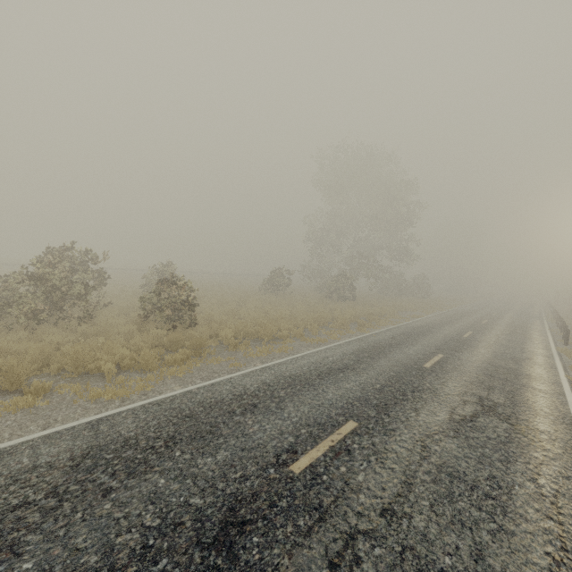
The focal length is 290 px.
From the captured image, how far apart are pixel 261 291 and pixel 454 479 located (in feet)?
85.0

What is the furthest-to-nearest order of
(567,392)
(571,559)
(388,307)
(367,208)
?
1. (367,208)
2. (388,307)
3. (567,392)
4. (571,559)

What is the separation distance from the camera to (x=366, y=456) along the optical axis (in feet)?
15.7

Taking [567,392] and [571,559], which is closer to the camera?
[571,559]

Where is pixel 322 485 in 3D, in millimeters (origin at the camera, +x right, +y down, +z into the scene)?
(513, 2832, 4055)

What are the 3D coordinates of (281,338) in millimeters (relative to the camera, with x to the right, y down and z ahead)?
(-223, 2371, 12969)

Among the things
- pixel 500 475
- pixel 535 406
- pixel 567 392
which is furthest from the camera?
pixel 567 392

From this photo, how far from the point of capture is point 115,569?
277 centimetres

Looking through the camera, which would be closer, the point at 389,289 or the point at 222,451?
the point at 222,451

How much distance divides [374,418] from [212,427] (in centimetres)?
332

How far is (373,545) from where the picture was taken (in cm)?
325

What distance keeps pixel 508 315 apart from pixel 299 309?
21.0 m

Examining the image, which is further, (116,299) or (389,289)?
(389,289)

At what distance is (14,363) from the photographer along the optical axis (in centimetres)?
648

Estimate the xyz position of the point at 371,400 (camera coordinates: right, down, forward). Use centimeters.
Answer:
(204, 275, 684)

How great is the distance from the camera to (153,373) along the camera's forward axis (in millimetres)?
8070

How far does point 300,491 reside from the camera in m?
3.93

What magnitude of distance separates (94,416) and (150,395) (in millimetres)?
1337

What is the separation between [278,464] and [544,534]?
3.54 meters

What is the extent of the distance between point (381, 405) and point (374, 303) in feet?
73.0

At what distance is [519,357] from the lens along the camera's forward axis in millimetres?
12320

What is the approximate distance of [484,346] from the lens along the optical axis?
1359cm
